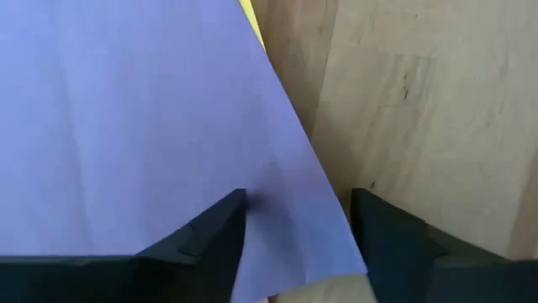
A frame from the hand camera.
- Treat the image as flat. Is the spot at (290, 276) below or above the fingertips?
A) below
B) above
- A) below
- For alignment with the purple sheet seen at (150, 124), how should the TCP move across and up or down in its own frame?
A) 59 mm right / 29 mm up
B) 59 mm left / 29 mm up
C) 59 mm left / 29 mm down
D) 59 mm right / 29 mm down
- B) 59 mm left / 29 mm up
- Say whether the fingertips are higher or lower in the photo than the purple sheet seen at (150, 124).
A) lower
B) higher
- A) lower
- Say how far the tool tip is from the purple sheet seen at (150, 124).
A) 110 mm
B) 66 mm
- B) 66 mm
